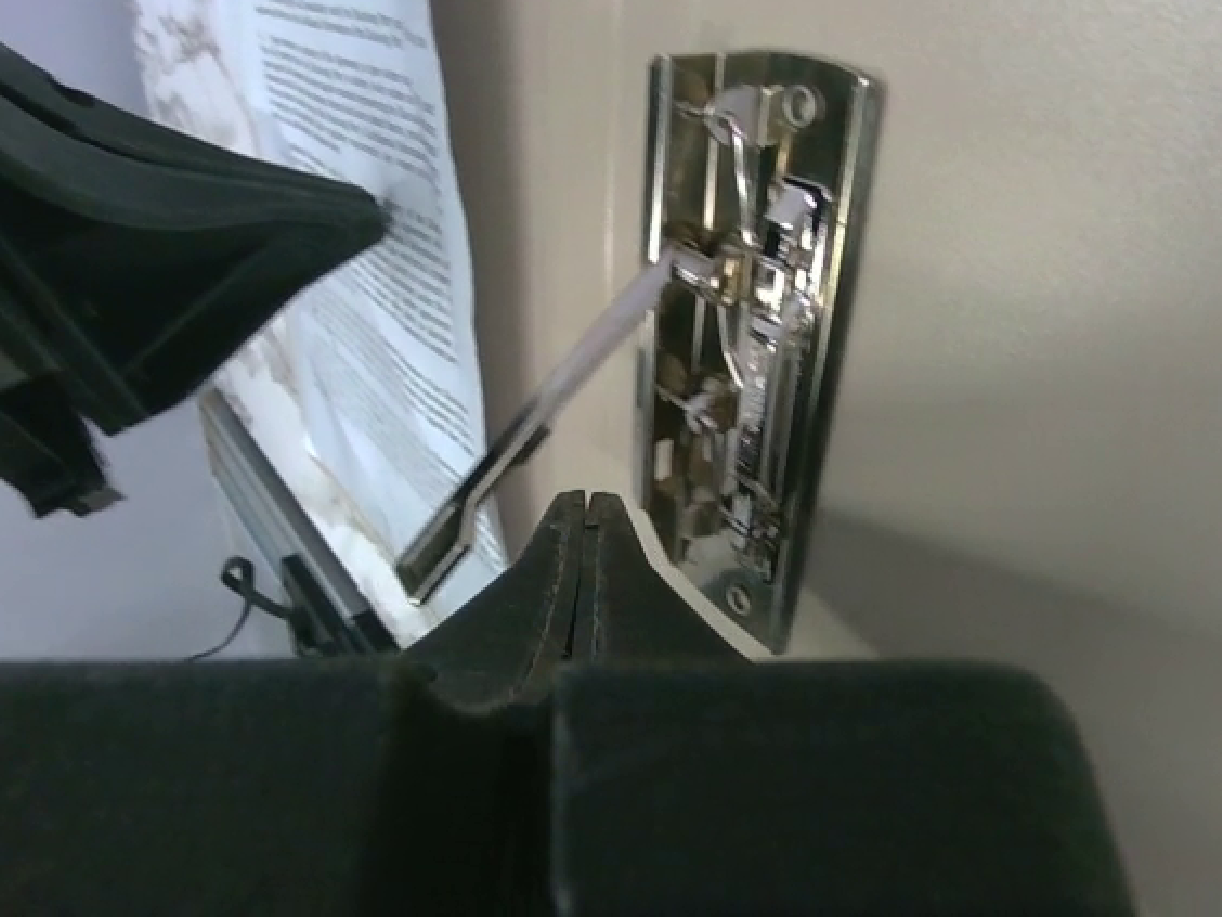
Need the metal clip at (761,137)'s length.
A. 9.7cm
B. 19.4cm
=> A.
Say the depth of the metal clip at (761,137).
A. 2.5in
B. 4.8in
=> B.
